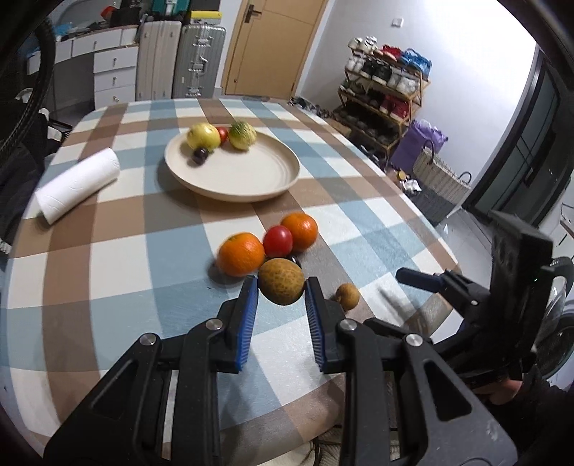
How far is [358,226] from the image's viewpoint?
12.86 inches

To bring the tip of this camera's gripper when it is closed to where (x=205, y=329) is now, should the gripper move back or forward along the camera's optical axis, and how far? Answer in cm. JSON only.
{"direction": "back", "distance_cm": 5.8}

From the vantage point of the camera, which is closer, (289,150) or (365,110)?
(289,150)

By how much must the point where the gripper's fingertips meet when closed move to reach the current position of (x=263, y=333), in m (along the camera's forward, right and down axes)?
(0.051, -0.016, 0.062)

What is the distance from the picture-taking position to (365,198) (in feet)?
1.288

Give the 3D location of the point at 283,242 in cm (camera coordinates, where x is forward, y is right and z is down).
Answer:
(21.1, 0.3, 1.5)

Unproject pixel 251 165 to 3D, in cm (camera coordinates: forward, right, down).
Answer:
(35.3, -4.9, -10.1)

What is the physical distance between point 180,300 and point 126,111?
1.753 ft

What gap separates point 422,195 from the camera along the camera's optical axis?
3.542 ft

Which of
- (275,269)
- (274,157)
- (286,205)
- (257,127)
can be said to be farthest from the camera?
(257,127)

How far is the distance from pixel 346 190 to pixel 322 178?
48mm

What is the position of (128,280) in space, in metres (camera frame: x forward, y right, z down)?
(0.172, -0.148, 0.053)

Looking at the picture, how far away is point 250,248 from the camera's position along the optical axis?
0.644ft

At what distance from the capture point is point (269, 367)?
0.161 m

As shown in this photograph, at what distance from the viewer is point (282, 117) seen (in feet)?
1.906

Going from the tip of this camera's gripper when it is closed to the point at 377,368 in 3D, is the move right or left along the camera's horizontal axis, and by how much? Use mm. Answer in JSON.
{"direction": "right", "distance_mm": 29}

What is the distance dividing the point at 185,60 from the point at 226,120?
153.3 cm

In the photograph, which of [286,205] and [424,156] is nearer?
[286,205]

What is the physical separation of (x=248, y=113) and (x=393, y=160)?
1.385 metres

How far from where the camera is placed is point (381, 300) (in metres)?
0.241

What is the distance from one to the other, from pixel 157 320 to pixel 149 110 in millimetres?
516

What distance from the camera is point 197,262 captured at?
212 millimetres

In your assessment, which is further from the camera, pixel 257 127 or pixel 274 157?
pixel 257 127

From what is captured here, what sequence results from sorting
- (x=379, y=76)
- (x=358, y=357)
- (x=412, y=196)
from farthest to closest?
(x=379, y=76), (x=412, y=196), (x=358, y=357)

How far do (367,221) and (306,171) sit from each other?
142 mm

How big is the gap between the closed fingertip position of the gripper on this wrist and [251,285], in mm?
27

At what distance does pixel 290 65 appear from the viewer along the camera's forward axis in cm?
230.9
